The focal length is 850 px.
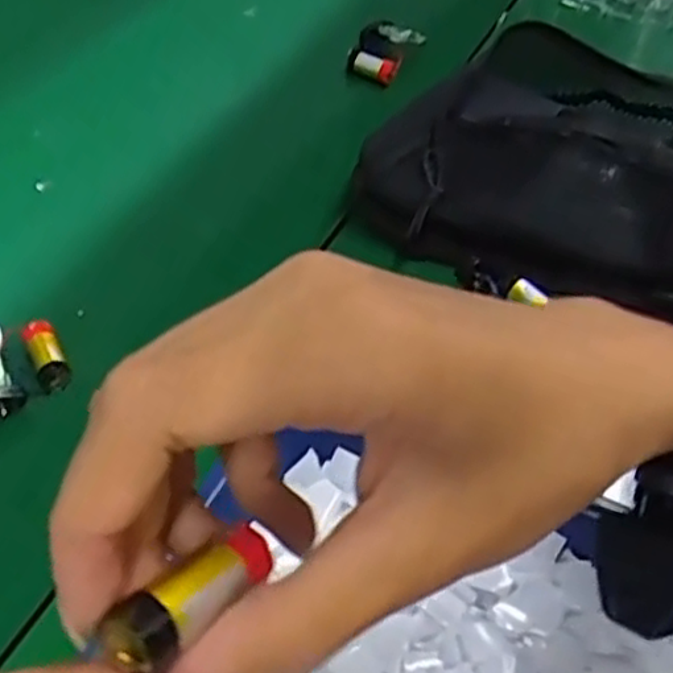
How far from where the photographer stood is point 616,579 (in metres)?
0.239

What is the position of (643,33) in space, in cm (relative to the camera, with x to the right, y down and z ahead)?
(25.4, -25.1, 69.6)

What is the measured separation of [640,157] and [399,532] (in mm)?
352

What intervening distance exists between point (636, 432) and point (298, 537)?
8.5 centimetres

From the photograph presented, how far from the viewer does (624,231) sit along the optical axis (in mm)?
458

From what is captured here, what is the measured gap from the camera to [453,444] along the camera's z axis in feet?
0.539

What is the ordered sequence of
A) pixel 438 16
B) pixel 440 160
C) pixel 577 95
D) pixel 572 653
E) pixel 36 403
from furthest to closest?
1. pixel 438 16
2. pixel 577 95
3. pixel 440 160
4. pixel 36 403
5. pixel 572 653

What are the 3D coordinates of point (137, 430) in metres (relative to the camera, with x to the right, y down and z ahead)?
(-0.034, 0.016, 0.147)

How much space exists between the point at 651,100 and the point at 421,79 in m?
0.167

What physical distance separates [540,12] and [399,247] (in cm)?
33.6

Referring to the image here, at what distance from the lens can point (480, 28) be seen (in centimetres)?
81.5

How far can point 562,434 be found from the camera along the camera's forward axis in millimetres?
175

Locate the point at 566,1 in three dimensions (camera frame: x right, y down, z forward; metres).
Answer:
(0.191, -0.277, 0.696)

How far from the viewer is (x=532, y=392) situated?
0.169m

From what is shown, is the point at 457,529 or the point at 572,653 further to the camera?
the point at 572,653

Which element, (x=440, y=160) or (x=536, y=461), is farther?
(x=440, y=160)

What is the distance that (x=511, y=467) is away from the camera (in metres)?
0.170

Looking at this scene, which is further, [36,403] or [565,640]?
[36,403]

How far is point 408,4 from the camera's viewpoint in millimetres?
848

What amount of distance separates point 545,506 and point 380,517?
0.036 meters

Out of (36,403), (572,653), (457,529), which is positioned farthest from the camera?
(36,403)

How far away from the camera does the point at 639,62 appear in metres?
0.705
